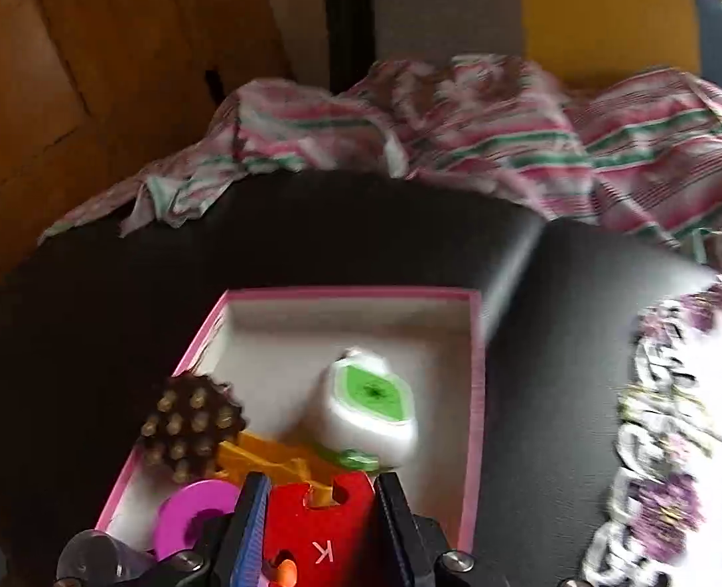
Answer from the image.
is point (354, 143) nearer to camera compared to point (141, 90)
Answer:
yes
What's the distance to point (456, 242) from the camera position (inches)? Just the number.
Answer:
14.6
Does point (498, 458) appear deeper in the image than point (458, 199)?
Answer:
no
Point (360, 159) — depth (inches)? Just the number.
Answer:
22.6
